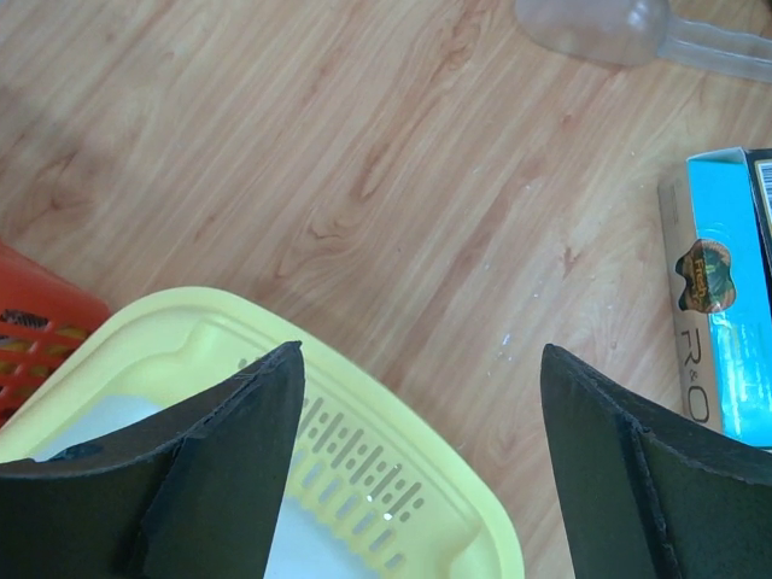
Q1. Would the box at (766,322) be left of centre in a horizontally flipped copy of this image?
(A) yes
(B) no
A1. A

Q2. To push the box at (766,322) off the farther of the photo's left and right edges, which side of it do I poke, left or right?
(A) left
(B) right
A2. B

